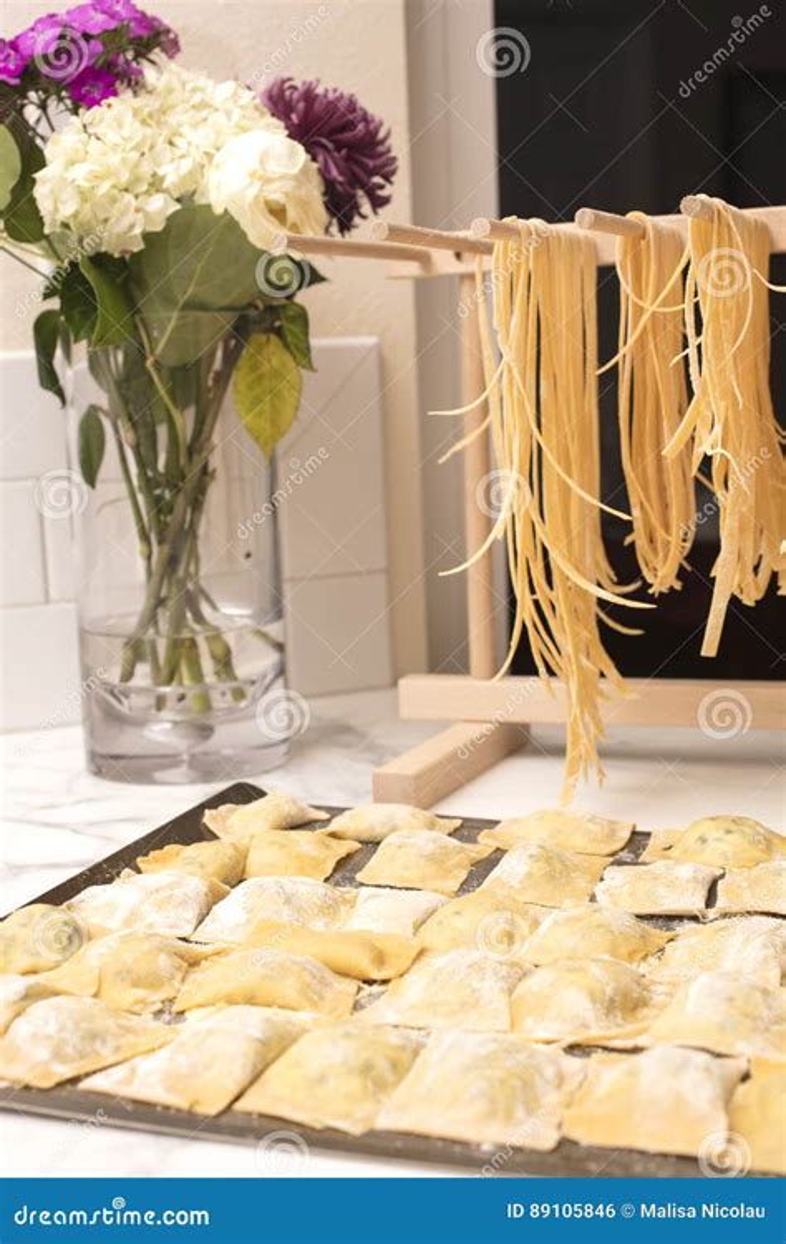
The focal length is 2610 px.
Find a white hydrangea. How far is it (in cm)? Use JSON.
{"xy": [174, 165], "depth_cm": 135.1}
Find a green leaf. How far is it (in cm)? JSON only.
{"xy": [193, 282], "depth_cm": 135.9}
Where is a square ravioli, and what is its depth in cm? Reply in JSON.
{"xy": [204, 1060], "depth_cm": 102.8}
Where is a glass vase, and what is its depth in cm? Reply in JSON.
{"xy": [174, 574], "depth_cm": 140.9}
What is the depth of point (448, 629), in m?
1.68
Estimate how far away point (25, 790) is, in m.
1.42
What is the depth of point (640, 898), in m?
1.19
